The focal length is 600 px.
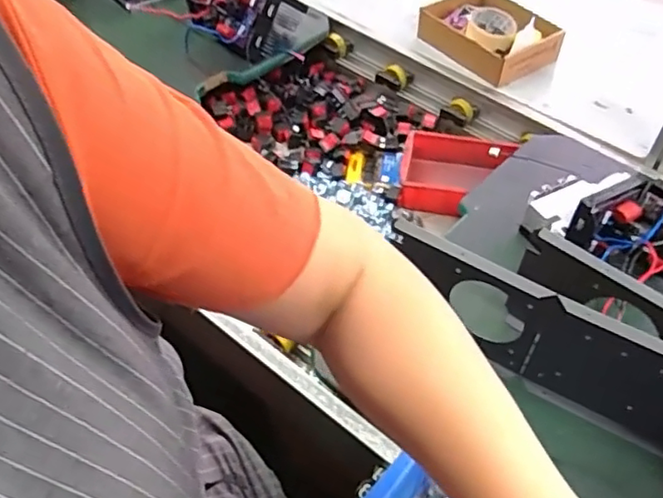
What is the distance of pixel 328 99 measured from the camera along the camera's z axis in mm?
1080

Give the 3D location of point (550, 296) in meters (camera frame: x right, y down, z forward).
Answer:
(0.210, 0.046, 0.550)

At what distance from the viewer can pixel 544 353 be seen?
0.630 m

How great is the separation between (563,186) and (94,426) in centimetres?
69.1

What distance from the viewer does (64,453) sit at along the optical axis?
230 millimetres

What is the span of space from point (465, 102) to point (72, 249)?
92.6cm

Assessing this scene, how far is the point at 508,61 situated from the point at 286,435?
714 millimetres

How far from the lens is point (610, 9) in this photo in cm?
135.1

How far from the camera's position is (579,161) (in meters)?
0.965

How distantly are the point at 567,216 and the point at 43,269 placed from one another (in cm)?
65.4

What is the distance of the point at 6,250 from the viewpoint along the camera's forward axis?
0.699 ft

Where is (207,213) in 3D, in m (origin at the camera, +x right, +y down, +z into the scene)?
(-0.051, -0.013, 0.265)

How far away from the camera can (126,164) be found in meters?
0.245

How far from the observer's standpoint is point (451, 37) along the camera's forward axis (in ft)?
3.597

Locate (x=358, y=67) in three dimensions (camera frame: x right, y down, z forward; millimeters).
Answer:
(58, -337, 1174)

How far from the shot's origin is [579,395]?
2.046 ft
